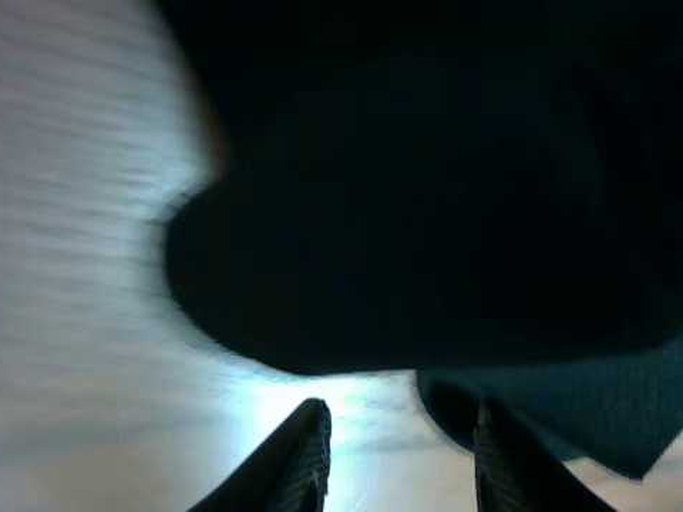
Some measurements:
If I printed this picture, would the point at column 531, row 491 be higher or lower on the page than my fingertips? Lower
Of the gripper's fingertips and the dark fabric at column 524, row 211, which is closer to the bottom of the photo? The gripper's fingertips
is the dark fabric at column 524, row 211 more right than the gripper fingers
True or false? True
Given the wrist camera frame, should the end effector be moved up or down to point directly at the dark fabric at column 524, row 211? Up
